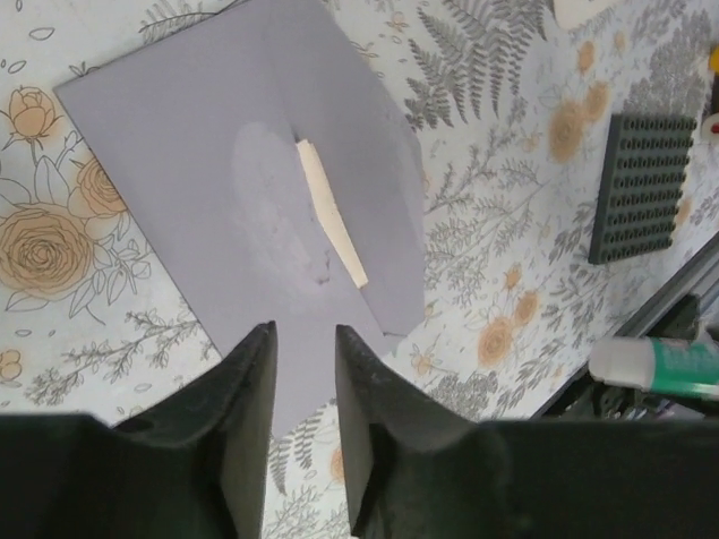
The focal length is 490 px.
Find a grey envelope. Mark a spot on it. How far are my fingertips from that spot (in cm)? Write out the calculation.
Where the fingertips would meet: at (300, 333), depth ≈ 14.9 cm
Grey envelope: at (194, 113), depth ≈ 22.3 cm
Ahead = object depth - fingertip depth = 22.3 - 14.9 = 7.4 cm
Right of the fingertips ≈ -5.0 cm
Down from the fingertips ≈ -9.1 cm
Straight-line distance = sqrt(ahead^2 + right^2 + down^2) = sqrt(7.4^2 + (-5.0)^2 + (-9.1)^2) = 12.8 cm
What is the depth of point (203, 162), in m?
0.23
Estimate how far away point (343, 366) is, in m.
0.11
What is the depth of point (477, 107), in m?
0.32
